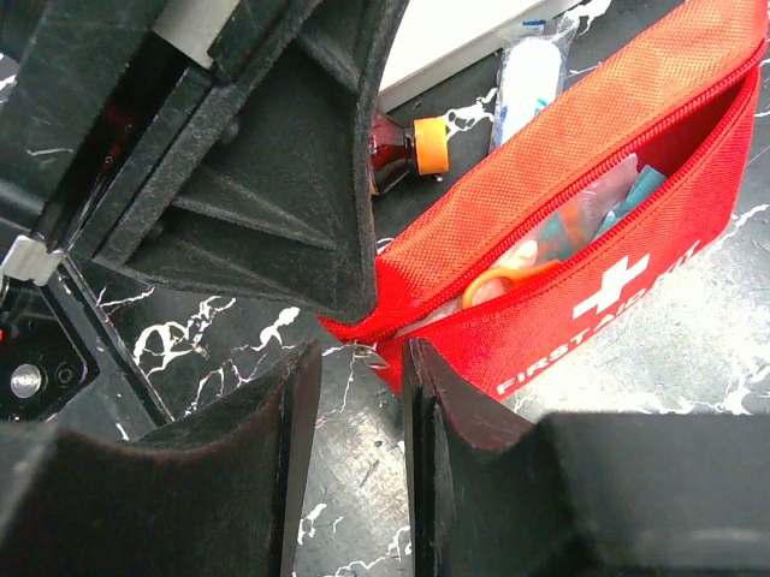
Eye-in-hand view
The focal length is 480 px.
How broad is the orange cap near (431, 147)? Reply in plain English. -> Around 0.6 inches, I'd say.
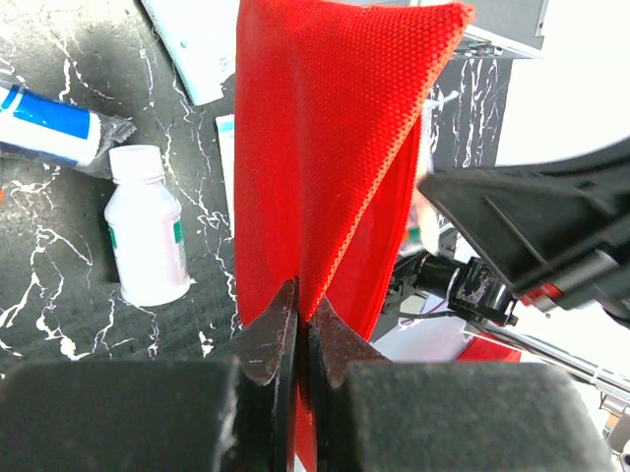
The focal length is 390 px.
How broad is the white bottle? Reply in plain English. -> Around 1.6 inches, I'd say.
